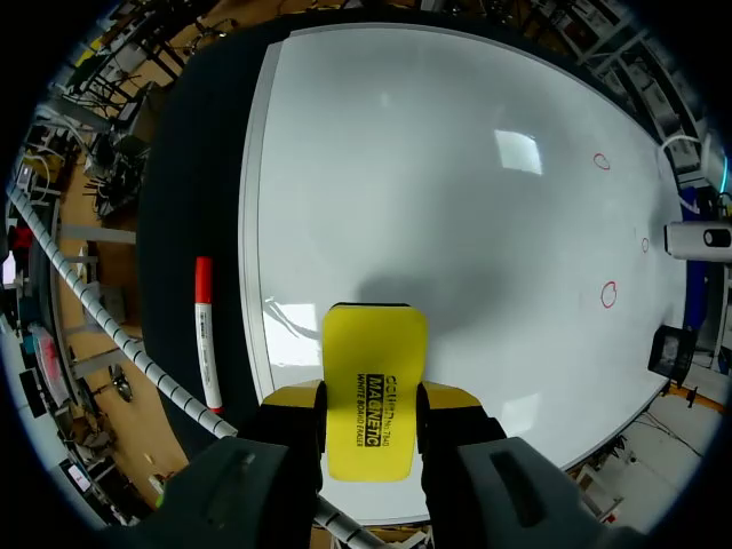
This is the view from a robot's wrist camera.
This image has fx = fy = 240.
Input: Let me know whether the spot at 476,375 is farther from the camera than 4 inches. Yes or no?
Output: Yes
Input: Let me know whether the spot at 300,228 is farther from the camera than 3 inches. Yes or no?
Output: Yes
Input: Let me know whether the eraser at 374,367 is farther from the camera than 2.5 inches. Yes or no?
Output: Yes
Input: Let me know whether the spot at 453,302 is farther from the camera than 20 inches. Yes or no?
Output: No
